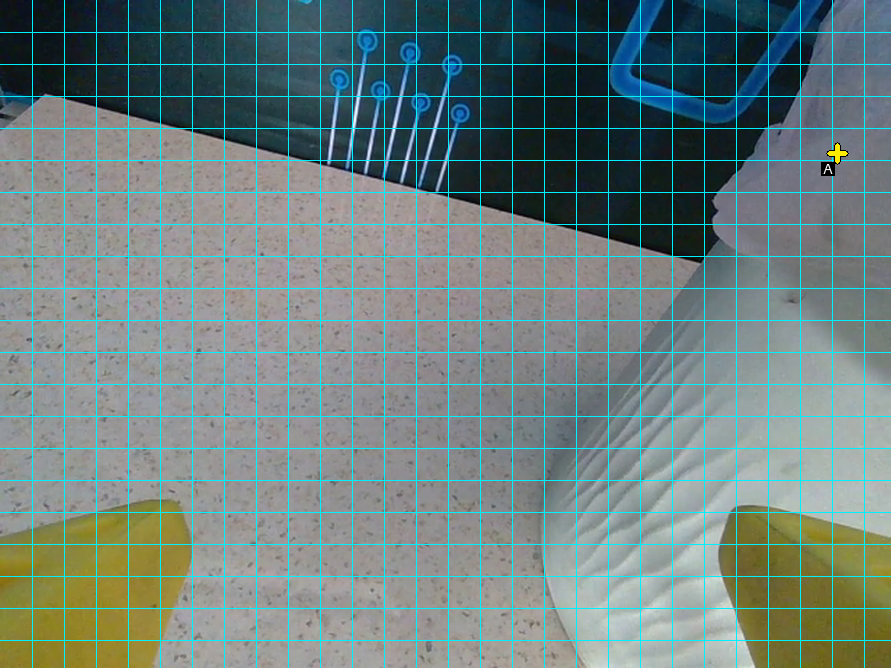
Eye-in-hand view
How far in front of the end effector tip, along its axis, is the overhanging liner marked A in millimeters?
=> 81 mm
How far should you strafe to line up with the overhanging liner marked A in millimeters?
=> 100 mm to the right
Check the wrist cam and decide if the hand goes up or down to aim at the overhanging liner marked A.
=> up
